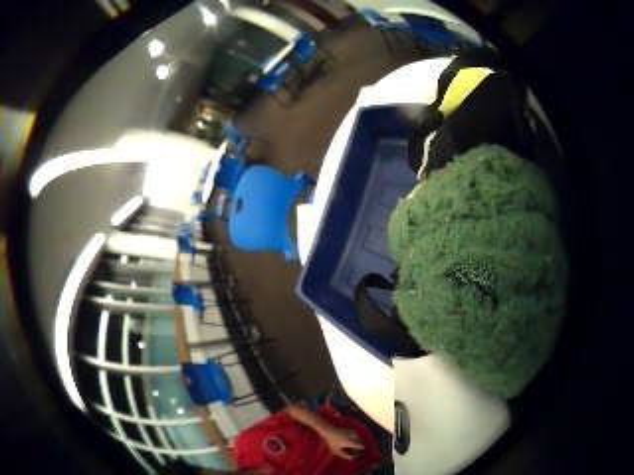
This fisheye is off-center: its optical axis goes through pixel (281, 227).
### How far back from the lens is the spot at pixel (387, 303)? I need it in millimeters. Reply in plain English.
Measured from the camera, the spot at pixel (387, 303) is 218 mm away.

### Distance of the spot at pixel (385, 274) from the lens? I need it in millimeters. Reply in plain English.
The z-distance from the camera to the spot at pixel (385, 274) is 242 mm.

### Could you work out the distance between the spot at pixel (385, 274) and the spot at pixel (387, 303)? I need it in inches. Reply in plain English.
The straight-line distance between the spot at pixel (385, 274) and the spot at pixel (387, 303) is 2.1 in.

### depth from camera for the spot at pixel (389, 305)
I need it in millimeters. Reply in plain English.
The depth of the spot at pixel (389, 305) is 215 mm.

